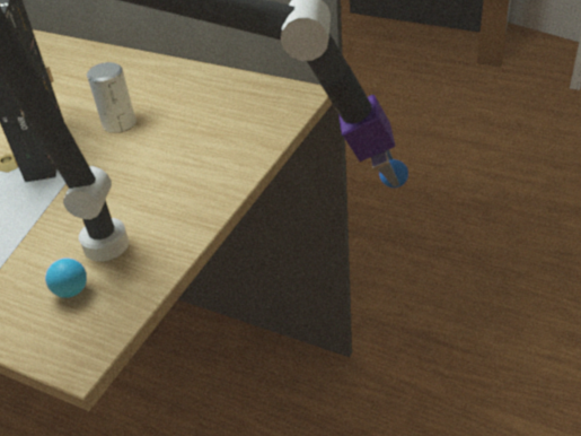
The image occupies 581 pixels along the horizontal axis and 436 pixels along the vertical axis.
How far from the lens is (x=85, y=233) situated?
1.063 metres

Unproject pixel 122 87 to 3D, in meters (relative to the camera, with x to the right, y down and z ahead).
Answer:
(-0.313, -0.243, 1.277)

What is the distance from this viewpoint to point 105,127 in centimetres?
132.2

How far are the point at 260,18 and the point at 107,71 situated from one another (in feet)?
1.952

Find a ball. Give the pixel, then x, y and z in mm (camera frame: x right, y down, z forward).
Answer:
(65, 278), at (-315, 84, 976)

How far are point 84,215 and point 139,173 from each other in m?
0.236

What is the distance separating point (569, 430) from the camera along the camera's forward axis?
1.756 metres

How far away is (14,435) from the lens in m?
1.897

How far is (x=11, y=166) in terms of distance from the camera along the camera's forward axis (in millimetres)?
1253

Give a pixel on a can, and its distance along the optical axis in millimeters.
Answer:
[112, 97], 1273 millimeters

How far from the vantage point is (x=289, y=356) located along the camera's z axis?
6.598 ft

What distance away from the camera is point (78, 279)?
98.6 cm

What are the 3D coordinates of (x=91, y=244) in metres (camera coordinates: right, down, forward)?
(-0.299, 0.040, 1.043)

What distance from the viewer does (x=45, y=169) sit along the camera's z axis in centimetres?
121.8
